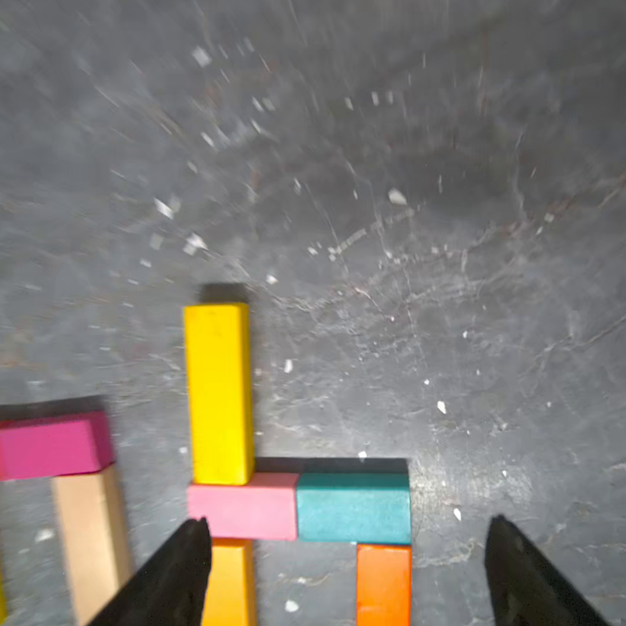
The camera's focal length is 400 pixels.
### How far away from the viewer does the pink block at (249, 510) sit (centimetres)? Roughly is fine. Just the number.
21

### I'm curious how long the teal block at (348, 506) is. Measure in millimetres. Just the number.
57

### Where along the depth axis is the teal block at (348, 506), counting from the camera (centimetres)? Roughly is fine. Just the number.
20

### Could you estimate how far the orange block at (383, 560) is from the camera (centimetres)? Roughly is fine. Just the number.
21

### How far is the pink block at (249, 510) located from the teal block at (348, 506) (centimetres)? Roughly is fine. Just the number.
5

